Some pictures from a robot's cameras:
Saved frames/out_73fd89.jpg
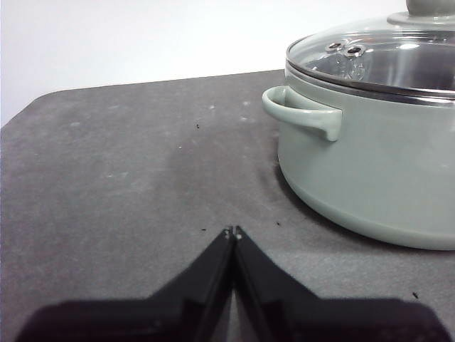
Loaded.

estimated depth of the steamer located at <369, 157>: 23.1 centimetres
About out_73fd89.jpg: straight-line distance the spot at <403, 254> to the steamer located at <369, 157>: 9.9 centimetres
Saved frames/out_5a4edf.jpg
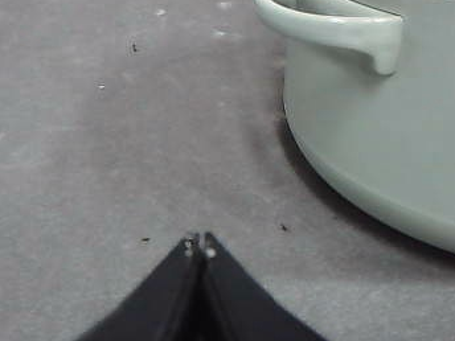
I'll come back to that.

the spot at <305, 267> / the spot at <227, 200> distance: 6.4 centimetres
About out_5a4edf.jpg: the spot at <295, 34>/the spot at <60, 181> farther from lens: the spot at <60, 181>
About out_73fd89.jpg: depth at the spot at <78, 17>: 66.7 centimetres
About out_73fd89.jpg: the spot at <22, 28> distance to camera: 65.7 centimetres
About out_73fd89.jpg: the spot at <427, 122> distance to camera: 20.3 centimetres
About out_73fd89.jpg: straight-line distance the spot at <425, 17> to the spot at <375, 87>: 10.8 centimetres
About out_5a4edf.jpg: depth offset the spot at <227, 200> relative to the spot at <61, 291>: 5.2 centimetres
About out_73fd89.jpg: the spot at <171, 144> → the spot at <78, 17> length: 40.8 centimetres
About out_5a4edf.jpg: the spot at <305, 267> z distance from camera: 29.4 centimetres
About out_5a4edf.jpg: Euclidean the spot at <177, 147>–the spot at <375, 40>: 17.6 centimetres
